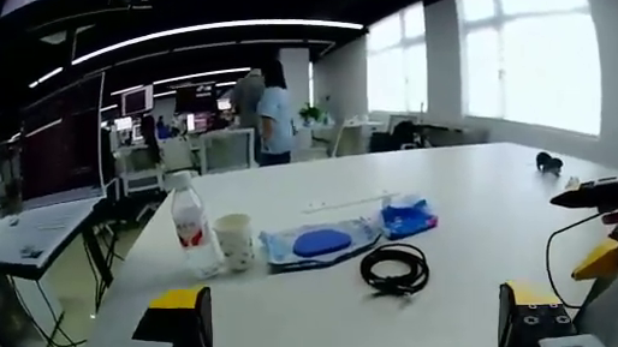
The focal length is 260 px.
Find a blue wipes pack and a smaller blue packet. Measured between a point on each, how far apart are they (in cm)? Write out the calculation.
Blue wipes pack: pixel (322, 243), depth ≈ 45.9 cm
Smaller blue packet: pixel (408, 216), depth ≈ 54.7 cm
Difference across the image ≈ 18.2 cm
Depth difference = 54.7 - 45.9 = 8.8 cm
Straight-line distance = √(difference across the image² + depth difference²) = √(18.2² + 8.8²) = 20.2 cm
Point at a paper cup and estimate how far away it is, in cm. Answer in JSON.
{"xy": [233, 243], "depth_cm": 36.3}
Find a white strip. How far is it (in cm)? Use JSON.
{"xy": [340, 205], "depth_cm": 66.3}
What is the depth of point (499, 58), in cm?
223.9
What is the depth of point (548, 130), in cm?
188.7
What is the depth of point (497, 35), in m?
2.163
